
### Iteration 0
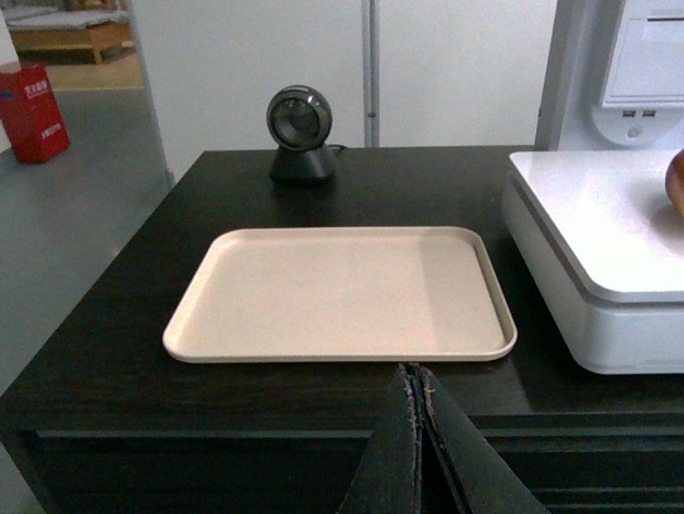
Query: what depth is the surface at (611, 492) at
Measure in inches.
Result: 15.4 inches.
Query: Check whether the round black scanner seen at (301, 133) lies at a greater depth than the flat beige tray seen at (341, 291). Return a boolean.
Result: True
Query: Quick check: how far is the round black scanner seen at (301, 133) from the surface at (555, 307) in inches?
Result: 17.2 inches.

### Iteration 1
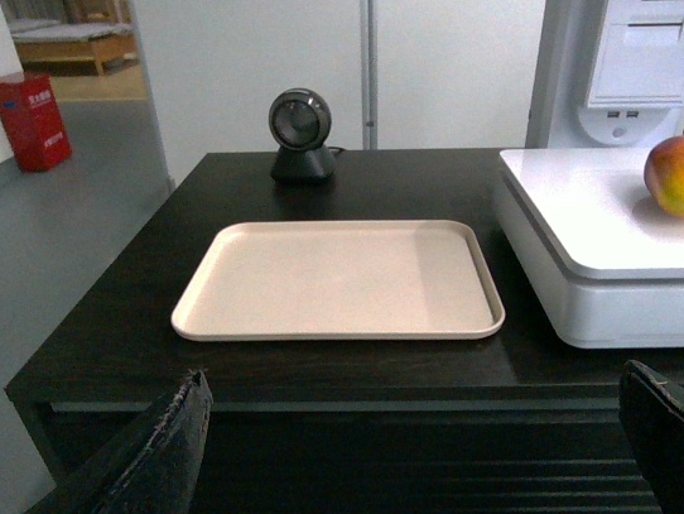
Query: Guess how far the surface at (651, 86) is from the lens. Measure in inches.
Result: 23.5 inches.
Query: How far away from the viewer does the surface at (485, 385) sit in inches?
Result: 15.2 inches.
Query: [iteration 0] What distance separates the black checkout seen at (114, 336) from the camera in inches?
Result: 18.4 inches.
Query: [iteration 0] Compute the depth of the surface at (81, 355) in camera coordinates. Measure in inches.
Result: 17.6 inches.

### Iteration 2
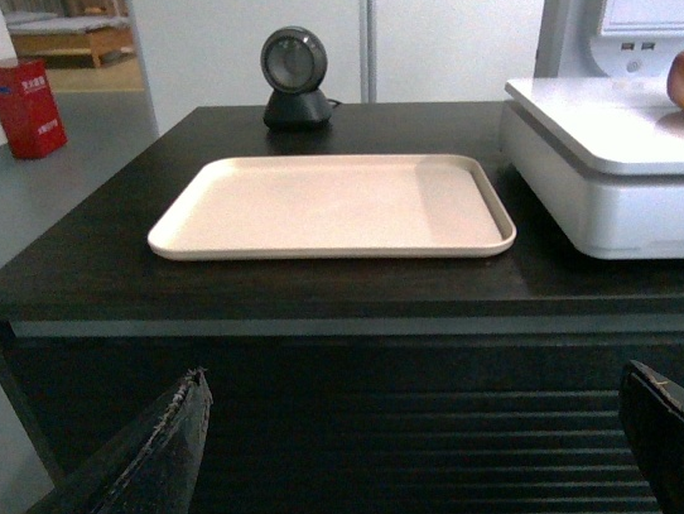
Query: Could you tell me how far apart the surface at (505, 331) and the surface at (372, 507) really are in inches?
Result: 8.1 inches.
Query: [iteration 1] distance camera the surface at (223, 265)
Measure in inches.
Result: 22.3 inches.
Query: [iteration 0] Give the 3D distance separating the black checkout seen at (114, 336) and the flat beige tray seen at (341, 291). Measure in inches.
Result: 8.4 inches.
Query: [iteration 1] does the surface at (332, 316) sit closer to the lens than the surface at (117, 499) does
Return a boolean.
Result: False
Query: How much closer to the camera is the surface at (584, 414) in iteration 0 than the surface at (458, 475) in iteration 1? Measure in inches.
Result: 2.9 inches.
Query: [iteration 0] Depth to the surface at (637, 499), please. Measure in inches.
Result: 15.6 inches.
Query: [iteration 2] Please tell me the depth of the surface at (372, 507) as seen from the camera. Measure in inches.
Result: 17.4 inches.
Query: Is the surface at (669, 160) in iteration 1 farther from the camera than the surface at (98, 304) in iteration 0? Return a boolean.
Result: False
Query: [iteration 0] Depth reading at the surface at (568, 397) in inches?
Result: 14.5 inches.
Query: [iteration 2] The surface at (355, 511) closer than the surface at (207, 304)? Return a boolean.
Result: False
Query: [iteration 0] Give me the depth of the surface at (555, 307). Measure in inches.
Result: 16.5 inches.
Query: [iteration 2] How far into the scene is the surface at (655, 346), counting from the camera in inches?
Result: 14.0 inches.
